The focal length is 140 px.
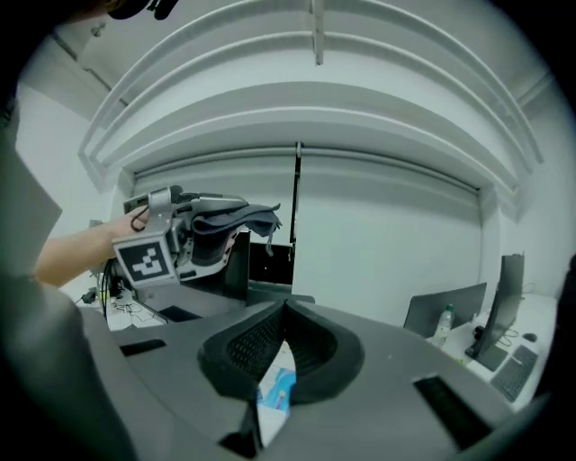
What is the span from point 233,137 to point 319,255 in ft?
2.816

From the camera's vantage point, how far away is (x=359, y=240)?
0.694m

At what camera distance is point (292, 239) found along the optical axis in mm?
740

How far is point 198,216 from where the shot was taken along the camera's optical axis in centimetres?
16.2

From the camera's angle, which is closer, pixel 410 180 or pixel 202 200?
pixel 202 200

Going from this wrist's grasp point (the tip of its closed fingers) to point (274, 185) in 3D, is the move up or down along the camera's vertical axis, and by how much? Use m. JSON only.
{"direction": "up", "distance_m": 0.325}

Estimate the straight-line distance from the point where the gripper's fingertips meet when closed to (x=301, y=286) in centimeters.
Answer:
65.5

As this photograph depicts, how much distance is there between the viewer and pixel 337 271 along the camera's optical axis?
69.4 cm

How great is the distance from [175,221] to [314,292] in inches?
28.24

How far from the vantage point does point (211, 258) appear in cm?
16.3

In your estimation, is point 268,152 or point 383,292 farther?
point 268,152

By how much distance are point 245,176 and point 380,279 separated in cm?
101.1

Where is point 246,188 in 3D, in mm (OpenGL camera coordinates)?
(-259, 266, -794)

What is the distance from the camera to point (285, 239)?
0.744 metres

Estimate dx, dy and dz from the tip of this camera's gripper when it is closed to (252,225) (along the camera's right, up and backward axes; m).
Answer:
(-0.050, 0.063, -0.105)

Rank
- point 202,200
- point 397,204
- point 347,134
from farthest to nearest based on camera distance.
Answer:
point 397,204 > point 347,134 > point 202,200

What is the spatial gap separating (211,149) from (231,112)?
27.7 centimetres

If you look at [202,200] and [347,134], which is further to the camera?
[347,134]

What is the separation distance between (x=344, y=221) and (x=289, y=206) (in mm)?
315

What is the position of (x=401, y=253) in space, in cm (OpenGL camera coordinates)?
(66.3, -12.6, -65.7)

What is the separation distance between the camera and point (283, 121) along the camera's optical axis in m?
0.580

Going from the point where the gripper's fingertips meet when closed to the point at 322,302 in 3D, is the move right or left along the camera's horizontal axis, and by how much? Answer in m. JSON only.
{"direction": "right", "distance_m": 0.195}

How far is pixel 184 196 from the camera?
0.164 m

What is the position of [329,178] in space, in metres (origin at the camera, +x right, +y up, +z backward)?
(0.240, 0.309, -0.742)

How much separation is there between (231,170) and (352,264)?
0.935 m

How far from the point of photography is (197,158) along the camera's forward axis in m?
0.824

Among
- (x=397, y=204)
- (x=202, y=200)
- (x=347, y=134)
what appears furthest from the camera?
(x=397, y=204)
